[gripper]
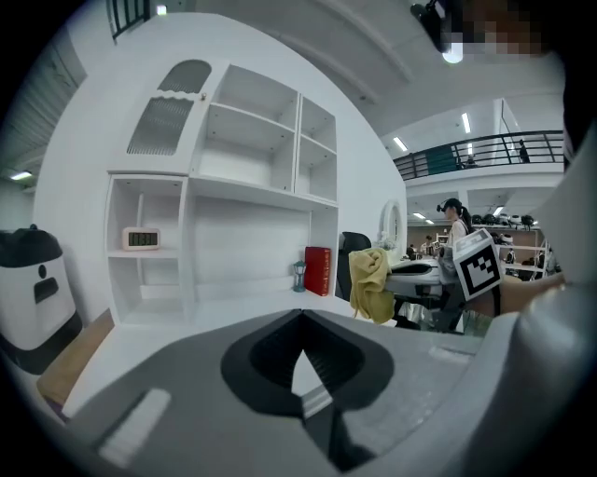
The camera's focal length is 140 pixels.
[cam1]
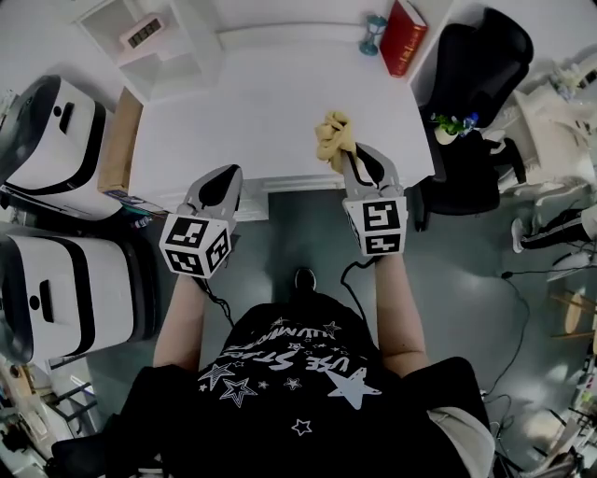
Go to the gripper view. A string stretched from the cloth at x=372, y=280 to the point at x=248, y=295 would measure 68.4 centimetres.
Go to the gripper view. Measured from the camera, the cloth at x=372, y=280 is 21.1 centimetres away.
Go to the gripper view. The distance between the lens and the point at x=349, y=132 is 111.9 centimetres.
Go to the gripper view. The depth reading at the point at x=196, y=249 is 59.8 centimetres.
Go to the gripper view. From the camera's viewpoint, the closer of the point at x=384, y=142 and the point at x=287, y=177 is the point at x=287, y=177.
